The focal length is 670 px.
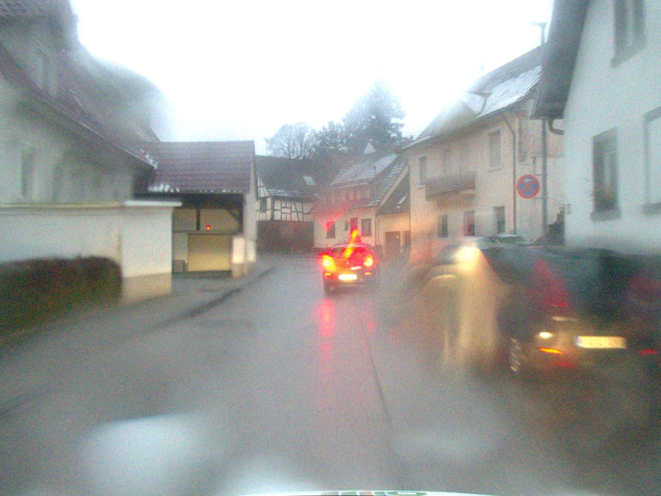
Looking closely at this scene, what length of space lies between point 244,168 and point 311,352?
2074 centimetres

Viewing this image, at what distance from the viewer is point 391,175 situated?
54.4 meters

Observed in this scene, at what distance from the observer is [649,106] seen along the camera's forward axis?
37.6ft

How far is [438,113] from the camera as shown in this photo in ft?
120

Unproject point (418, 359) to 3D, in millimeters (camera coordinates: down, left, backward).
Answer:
(1410, -1171, -8861)

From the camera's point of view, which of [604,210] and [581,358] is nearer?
[581,358]

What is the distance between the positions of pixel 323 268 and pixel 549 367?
42.1 feet

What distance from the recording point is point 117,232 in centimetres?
1525

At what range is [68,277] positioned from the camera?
39.9ft

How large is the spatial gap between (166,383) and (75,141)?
15494 mm

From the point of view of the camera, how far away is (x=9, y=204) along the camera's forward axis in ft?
50.5

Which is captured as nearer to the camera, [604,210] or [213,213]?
[604,210]

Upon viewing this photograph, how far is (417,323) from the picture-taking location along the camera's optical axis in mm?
12629

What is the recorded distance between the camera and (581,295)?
7331 millimetres

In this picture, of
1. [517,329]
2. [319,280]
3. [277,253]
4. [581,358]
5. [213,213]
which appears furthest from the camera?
[277,253]

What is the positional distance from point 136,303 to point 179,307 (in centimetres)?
114

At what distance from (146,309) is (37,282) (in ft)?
12.6

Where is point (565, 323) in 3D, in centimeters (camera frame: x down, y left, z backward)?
(79, -258, -729)

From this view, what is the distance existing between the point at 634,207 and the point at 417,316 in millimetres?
4669

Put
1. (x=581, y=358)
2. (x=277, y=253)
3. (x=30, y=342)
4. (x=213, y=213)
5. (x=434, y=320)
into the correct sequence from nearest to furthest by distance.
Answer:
(x=581, y=358)
(x=30, y=342)
(x=434, y=320)
(x=213, y=213)
(x=277, y=253)

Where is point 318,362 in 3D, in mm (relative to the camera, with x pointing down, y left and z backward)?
(1411, 150, -8640)

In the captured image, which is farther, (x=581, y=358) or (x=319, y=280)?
(x=319, y=280)

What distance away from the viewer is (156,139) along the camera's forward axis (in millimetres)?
33204
